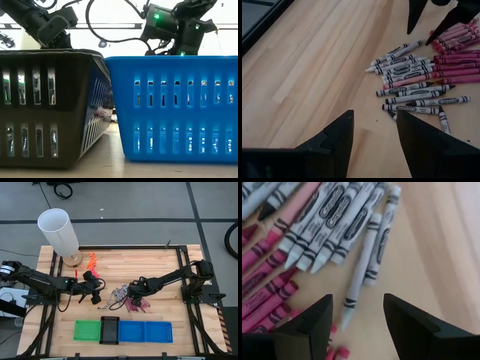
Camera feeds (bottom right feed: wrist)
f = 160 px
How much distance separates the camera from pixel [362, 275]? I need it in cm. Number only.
12.7
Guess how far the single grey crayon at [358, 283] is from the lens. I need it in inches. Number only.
5.0
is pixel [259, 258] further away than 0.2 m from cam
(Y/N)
N.
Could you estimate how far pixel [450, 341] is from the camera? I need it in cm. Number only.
5.3
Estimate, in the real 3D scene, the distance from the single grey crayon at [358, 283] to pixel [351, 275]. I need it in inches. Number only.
0.3
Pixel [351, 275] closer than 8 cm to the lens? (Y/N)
N.
